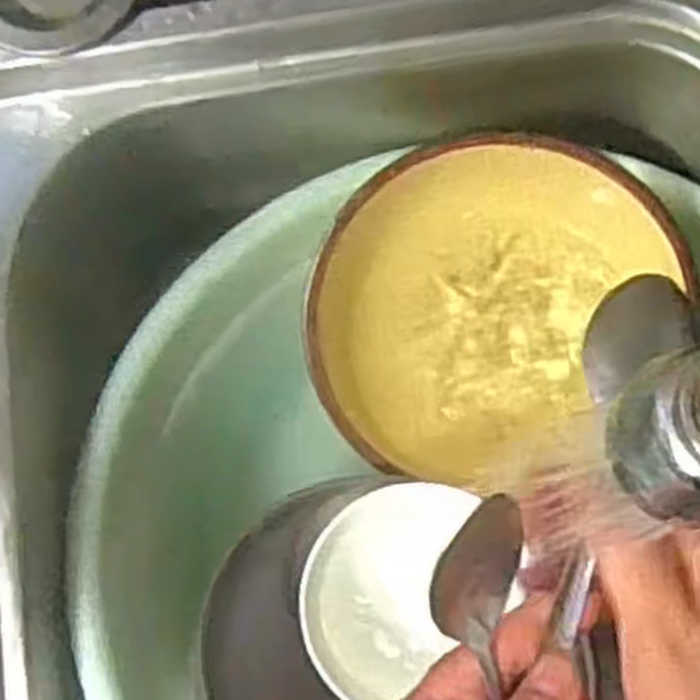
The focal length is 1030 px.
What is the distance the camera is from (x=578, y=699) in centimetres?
31.8

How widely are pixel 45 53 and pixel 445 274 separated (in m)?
0.227

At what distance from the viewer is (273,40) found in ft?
1.433

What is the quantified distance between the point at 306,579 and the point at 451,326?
15.5cm

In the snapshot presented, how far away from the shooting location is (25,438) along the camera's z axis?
0.454 meters

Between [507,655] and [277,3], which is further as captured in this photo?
[277,3]

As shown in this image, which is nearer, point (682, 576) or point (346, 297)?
point (682, 576)

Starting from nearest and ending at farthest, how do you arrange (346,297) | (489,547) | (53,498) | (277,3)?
(489,547)
(277,3)
(53,498)
(346,297)

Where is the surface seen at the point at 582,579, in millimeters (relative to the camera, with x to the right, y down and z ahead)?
(75, 74, 336)

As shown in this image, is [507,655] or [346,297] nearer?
[507,655]

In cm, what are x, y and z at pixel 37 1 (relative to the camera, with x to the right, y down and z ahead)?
(-13.1, -14.6, 42.5)

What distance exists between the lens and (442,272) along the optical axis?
1.771 feet

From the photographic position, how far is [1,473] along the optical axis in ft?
1.441

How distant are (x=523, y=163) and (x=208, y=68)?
171 mm

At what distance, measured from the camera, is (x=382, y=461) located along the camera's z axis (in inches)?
20.42

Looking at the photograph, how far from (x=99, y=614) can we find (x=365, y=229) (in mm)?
226

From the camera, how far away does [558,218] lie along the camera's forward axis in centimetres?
52.6

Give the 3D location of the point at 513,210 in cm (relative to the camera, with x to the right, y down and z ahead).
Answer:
(8.4, -7.1, 53.0)

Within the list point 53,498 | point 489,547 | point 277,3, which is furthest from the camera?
point 53,498

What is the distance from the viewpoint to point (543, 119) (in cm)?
51.9

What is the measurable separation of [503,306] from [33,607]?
0.276 metres

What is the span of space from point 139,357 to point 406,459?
0.468 ft

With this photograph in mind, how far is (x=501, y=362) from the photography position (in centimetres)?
54.7
